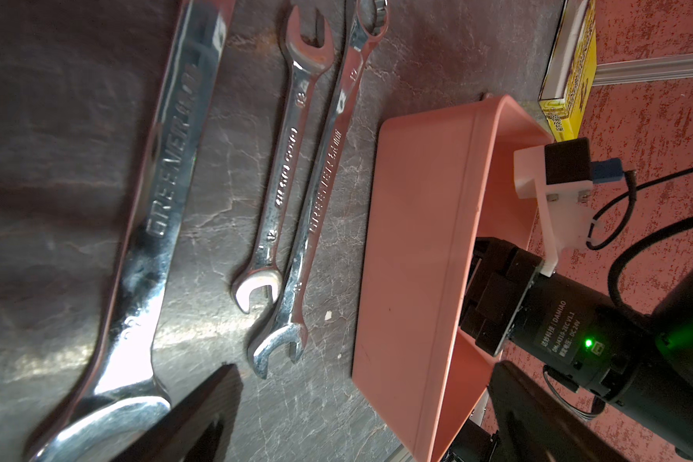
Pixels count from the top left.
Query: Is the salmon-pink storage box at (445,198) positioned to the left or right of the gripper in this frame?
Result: Hmm, right.
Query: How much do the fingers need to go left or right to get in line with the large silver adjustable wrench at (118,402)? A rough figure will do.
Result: Roughly 11 cm left.
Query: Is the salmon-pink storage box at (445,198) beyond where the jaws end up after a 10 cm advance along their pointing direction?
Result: no
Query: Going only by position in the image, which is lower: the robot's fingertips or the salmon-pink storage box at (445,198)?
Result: In the image, the robot's fingertips appear lower than the salmon-pink storage box at (445,198).
